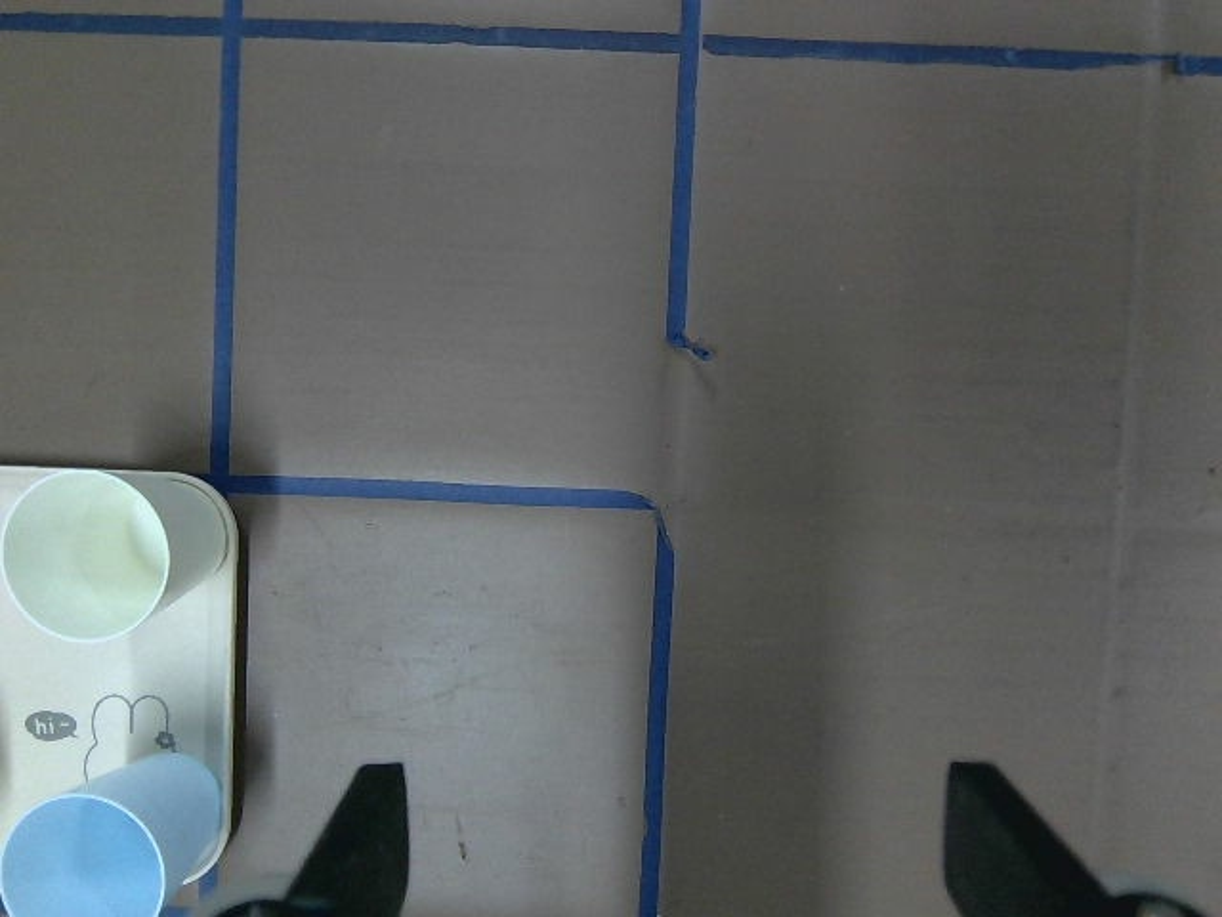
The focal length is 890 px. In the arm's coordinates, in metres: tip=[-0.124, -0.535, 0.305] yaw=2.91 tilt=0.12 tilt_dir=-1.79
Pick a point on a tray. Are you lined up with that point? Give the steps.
Tray: at (86, 707)
Where the gripper would land: (646, 574)
Error right in the picture ≈ -0.306 m
Error up in the picture ≈ -0.065 m
Picture right, in the arm's axes = (cos(yaw), sin(yaw)) = (cos(2.91), sin(2.91)) = (-0.973, 0.230)
Picture up, in the arm's axes = (-sin(yaw), cos(yaw)) = (-0.230, -0.973)
Move = error right × picture right + error up × picture up = -0.306 × (-0.973, 0.230) + (-0.065) × (-0.230, -0.973) = (0.313, -0.007) m
Goal = tip + move = (-0.124, -0.535) + (0.313, -0.007) = (0.189, -0.542) m
Distance to move = √(0.313² + (-0.007)²) = 0.313 m
Lined up (within 0.02 m)? 0.313 ≥ 0.02, so no
